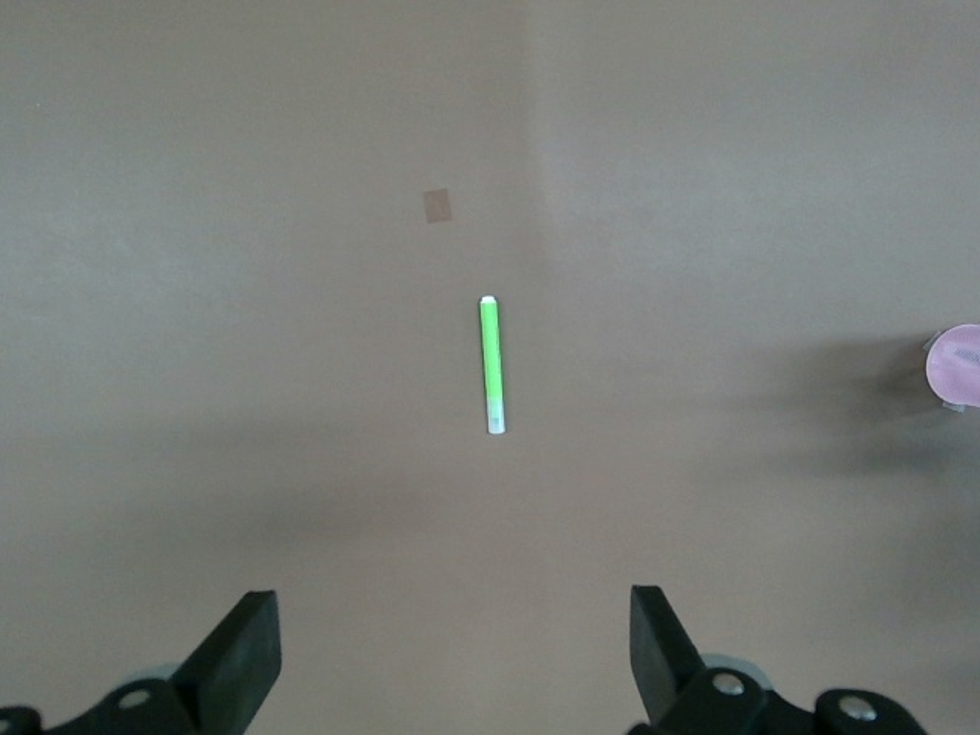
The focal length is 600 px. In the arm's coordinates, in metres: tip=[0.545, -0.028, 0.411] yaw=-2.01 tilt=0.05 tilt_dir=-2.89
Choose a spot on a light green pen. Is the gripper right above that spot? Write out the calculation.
Light green pen: pixel (487, 305)
Going straight down, the gripper lands at: (472, 385)
Offset right in the picture ~ 0.017 m
Offset up in the picture ~ 0.077 m
Picture right, in the arm's axes = (cos(yaw), sin(yaw)) = (cos(-2.01), sin(-2.01)) = (-0.425, -0.905)
Picture up, in the arm's axes = (-sin(yaw), cos(yaw)) = (0.905, -0.425)
Move = offset right * picture right + offset up * picture up = 0.017 * (-0.425, -0.905) + 0.077 * (0.905, -0.425) = (0.062, -0.048) m
Goal = tip + move = (0.545, -0.028) + (0.062, -0.048) = (0.607, -0.076) m
Length of the move = sqrt(0.062**2 + (-0.048)**2) = 0.078 m
Lined up (within 0.02 m)? 0.078 >= 0.02, so no
